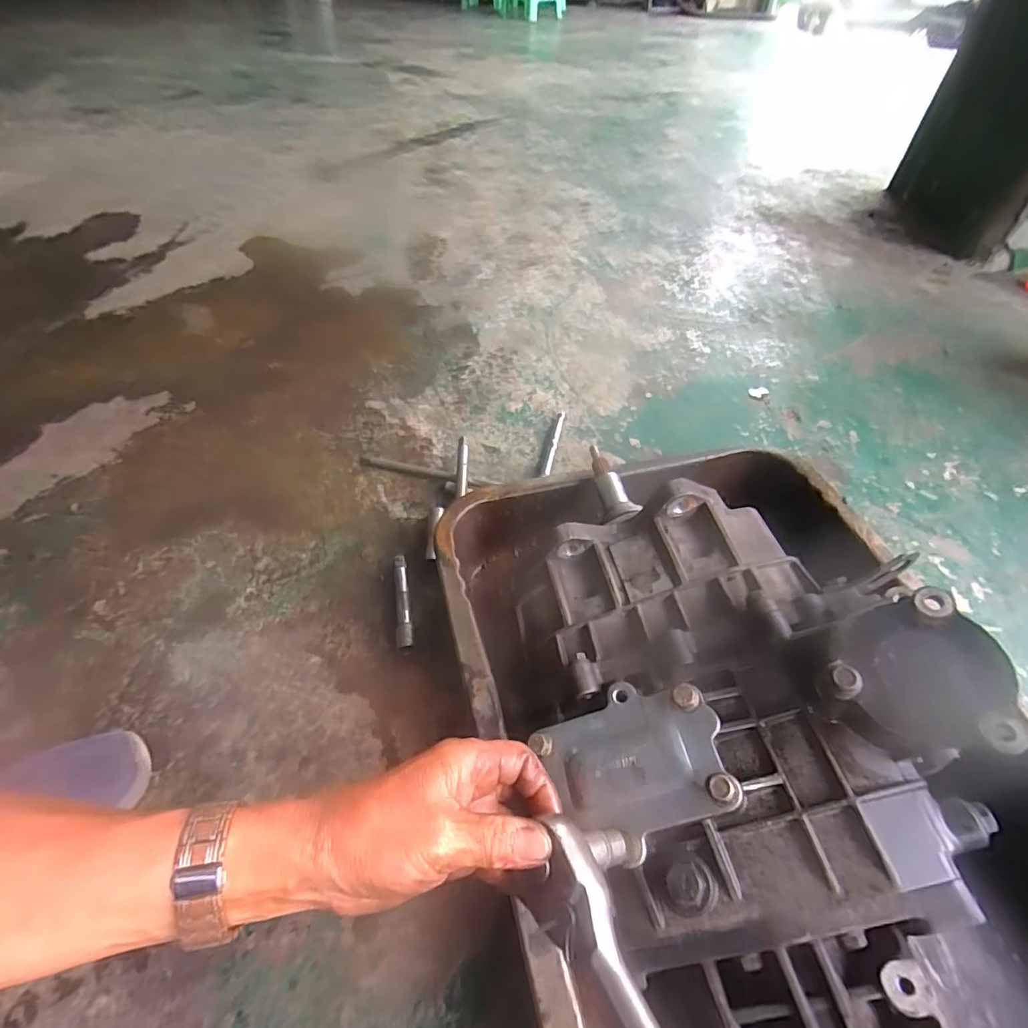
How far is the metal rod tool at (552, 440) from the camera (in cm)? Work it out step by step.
Edges: (560, 411), (543, 477)
Actual size across the line of sight ≈ 10.2 cm
Apparent size = √((560 - 543)² + (477 - 411)²) = 68 px
Focal length ≈ 510 px
Distance from the camera = focal length · actual size / apparent size = 510 · 10.2 / 68 = 76.5 cm
